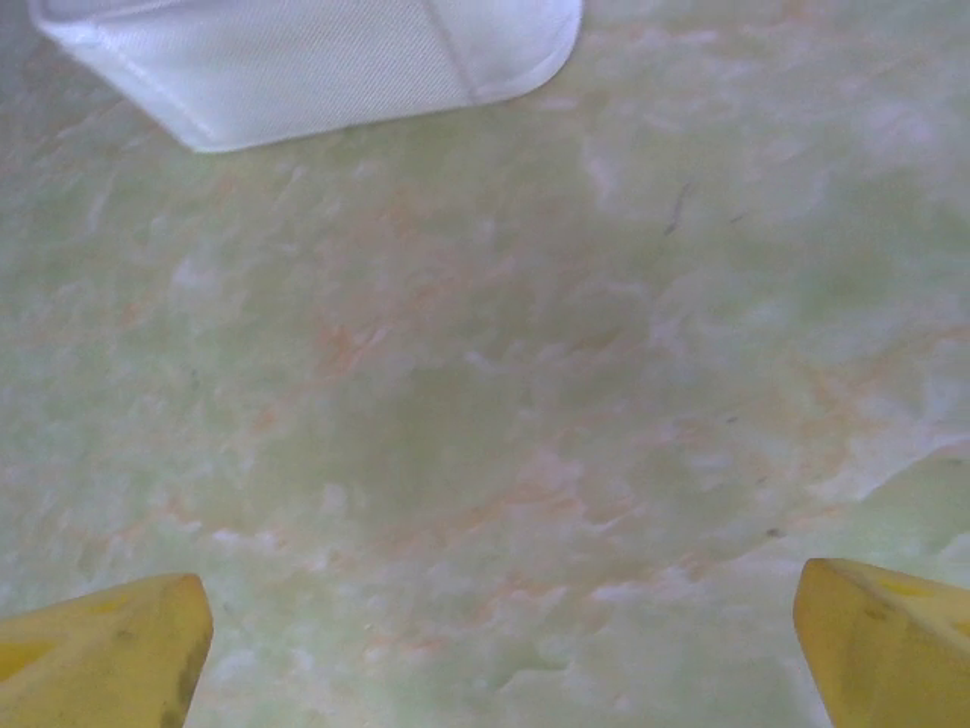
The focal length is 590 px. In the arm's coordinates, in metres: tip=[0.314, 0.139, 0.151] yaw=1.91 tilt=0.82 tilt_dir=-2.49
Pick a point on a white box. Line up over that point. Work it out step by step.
White box: at (234, 75)
Where the gripper would land: (619, 577)
Error right in the image ≈ -0.151 m
Error up in the image ≈ 0.229 m
Image right, in the arm's axes = (cos(yaw), sin(yaw)) = (cos(1.91), sin(1.91)) = (-0.333, 0.943)
Image up, in the arm's axes = (-sin(yaw), cos(yaw)) = (-0.943, -0.333)
Move = error right × image right + error up × image up = -0.151 × (-0.333, 0.943) + 0.229 × (-0.943, -0.333) = (-0.166, -0.219) m
New position = tip + move = (0.314, 0.139) + (-0.166, -0.219) = (0.148, -0.080) m
Length of the move = √((-0.166)² + (-0.219)²) = 0.275 m
Lined up before moving (within 0.02 m)? 0.275 ≥ 0.02, so no
